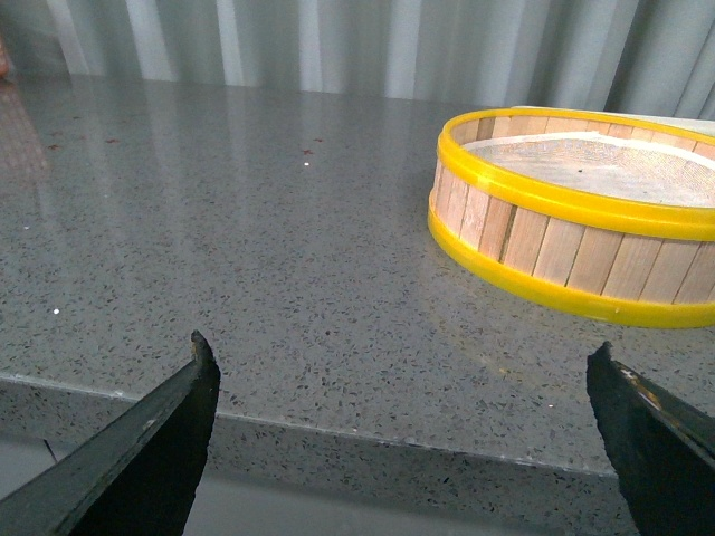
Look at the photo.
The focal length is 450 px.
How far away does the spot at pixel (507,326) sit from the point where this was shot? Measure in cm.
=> 23.2 centimetres
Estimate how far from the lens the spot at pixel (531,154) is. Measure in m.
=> 0.392 metres
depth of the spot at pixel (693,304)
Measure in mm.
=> 230 millimetres
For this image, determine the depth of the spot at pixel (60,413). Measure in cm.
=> 19.5 centimetres
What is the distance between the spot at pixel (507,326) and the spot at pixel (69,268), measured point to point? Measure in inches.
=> 9.9 inches
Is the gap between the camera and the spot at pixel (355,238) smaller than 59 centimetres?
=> yes
